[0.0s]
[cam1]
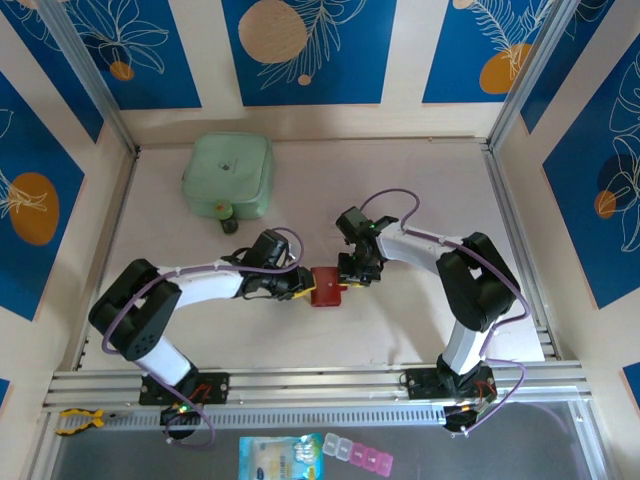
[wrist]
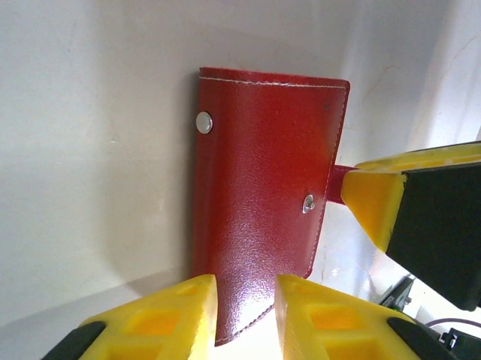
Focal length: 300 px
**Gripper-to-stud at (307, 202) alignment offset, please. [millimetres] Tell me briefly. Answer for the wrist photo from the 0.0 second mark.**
Shift 28 millimetres right and 5 millimetres up.

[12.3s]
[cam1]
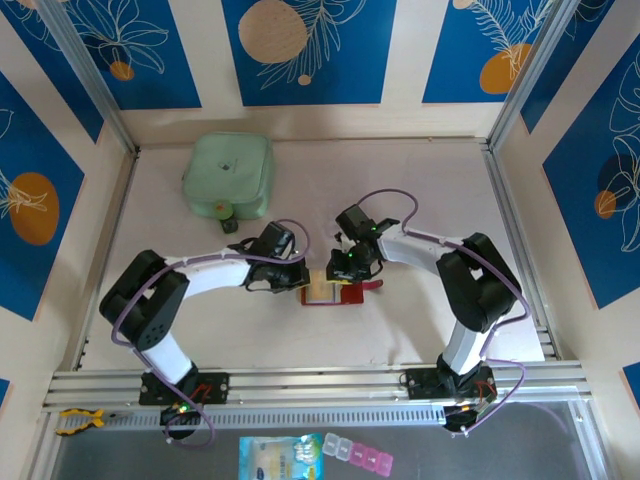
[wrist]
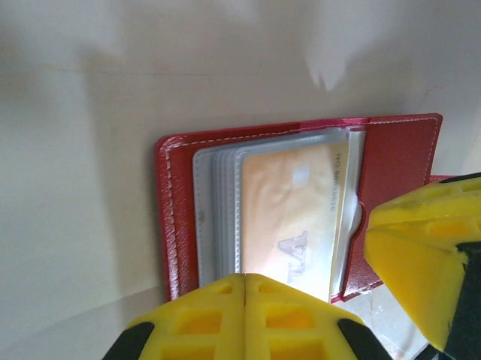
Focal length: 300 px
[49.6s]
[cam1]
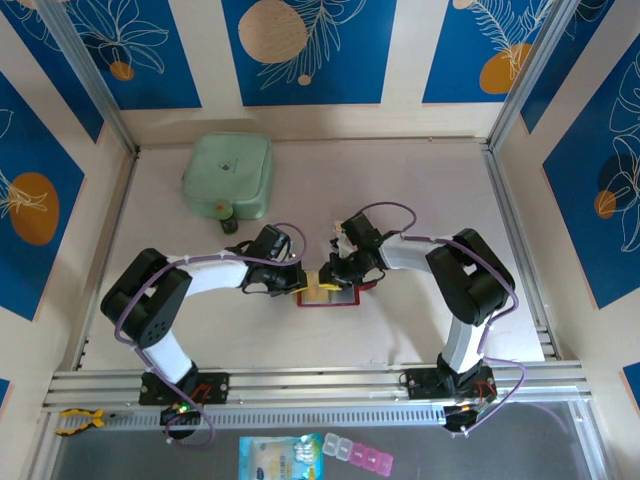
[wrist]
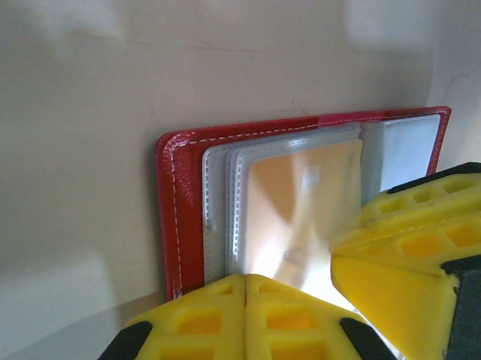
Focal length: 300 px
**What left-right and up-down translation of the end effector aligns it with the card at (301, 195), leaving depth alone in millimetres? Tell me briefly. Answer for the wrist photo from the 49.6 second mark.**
Just 19 millimetres right and 24 millimetres up.

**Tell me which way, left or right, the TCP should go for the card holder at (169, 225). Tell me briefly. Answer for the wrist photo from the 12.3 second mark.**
Left, that's it.

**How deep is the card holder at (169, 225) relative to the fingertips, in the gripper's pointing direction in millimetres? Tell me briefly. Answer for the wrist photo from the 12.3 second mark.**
Roughly 6 millimetres.

